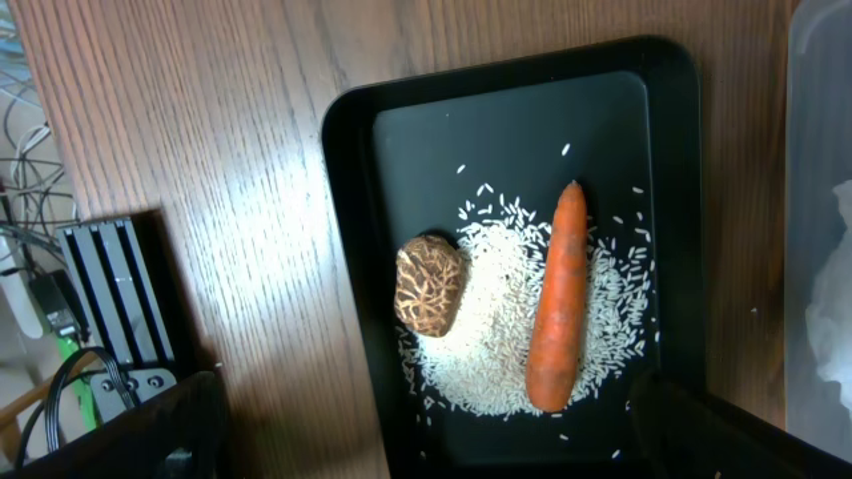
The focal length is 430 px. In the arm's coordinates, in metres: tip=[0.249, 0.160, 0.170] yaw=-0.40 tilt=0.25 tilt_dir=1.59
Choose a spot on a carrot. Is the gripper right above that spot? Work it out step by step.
Carrot: at (557, 333)
Spot straight below the gripper: (457, 232)
Error right in the image: about 0.059 m
Error up in the image: about -0.052 m
Image right, in the arm's axes = (cos(yaw), sin(yaw)) = (cos(-0.40), sin(-0.40)) = (0.921, -0.389)
Image up, in the arm's axes = (-sin(yaw), cos(yaw)) = (0.389, 0.921)
Move = error right * image right + error up * image up = 0.059 * (0.921, -0.389) + (-0.052) * (0.389, 0.921) = (0.034, -0.071) m
Target = tip + move = (0.249, 0.160) + (0.034, -0.071) = (0.283, 0.089) m
Distance to move = sqrt(0.034^2 + (-0.071)^2) = 0.079 m
Lined up (within 0.02 m)? 0.079 >= 0.02, so no
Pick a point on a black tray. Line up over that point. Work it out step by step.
Black tray: at (602, 97)
Spot straight below the gripper: (457, 232)
Error right in the image: about 0.077 m
Error up in the image: about 0.079 m
Image right, in the arm's axes = (cos(yaw), sin(yaw)) = (cos(-0.40), sin(-0.40)) = (0.921, -0.389)
Image up, in the arm's axes = (-sin(yaw), cos(yaw)) = (0.389, 0.921)
Move = error right * image right + error up * image up = 0.077 * (0.921, -0.389) + 0.079 * (0.389, 0.921) = (0.102, 0.043) m
Target = tip + move = (0.249, 0.160) + (0.102, 0.043) = (0.351, 0.203) m
Distance to move = sqrt(0.102^2 + 0.043^2) = 0.111 m
Lined up before moving (within 0.02 m)? 0.111 >= 0.02, so no
